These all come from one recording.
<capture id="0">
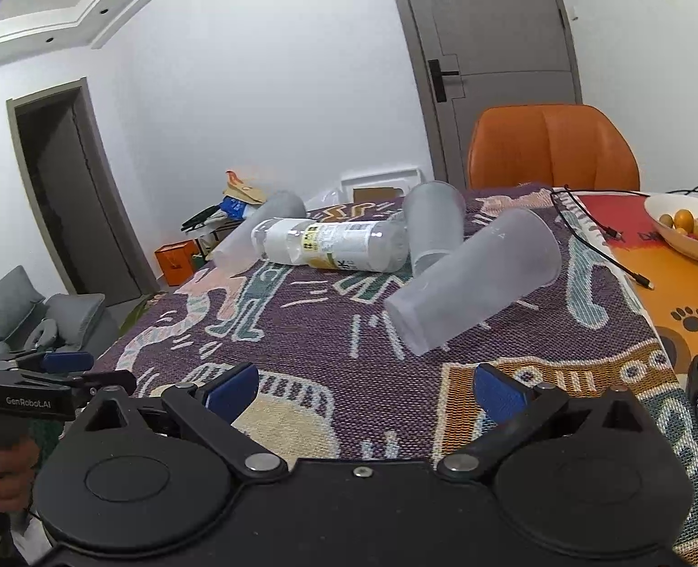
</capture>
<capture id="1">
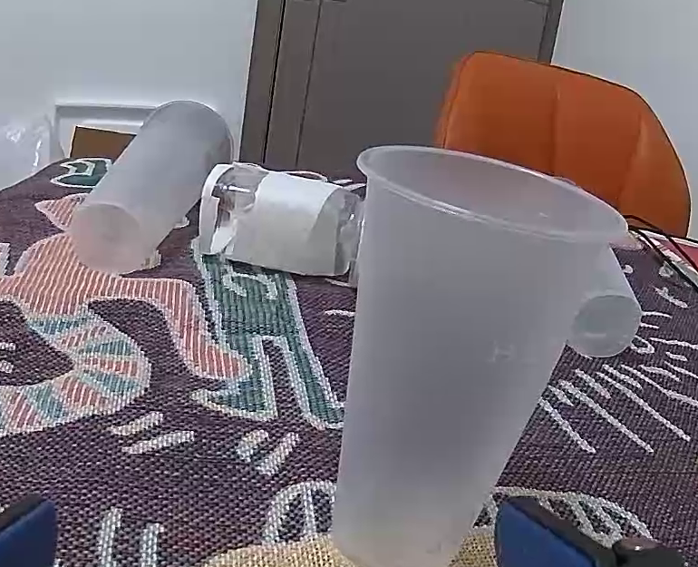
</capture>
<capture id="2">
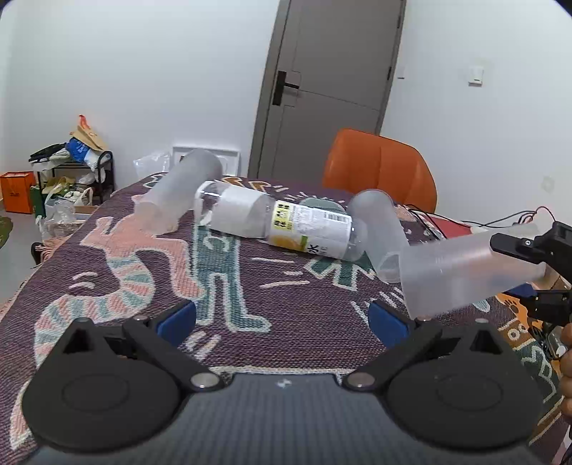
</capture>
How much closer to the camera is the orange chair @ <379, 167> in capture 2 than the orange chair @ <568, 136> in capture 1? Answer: 0.134 m
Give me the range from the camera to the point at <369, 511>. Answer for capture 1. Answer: 0.224 m
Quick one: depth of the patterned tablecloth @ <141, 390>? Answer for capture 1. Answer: 0.314 m
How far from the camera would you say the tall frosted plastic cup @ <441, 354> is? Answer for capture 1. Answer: 0.190 m
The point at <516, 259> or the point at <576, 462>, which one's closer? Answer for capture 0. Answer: the point at <576, 462>
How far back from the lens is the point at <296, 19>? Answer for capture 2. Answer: 1.232 m
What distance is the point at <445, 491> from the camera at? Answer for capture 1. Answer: 0.215 m
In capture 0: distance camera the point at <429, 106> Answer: 1.499 m
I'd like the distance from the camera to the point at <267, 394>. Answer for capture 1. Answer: 0.333 m
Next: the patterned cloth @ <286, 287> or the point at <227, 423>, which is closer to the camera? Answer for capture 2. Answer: the point at <227, 423>
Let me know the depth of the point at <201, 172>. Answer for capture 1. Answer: 0.496 m
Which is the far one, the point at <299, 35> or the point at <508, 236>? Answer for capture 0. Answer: the point at <299, 35>
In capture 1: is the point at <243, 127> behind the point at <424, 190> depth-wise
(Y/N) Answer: Y
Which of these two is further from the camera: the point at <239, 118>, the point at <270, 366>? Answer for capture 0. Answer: the point at <239, 118>
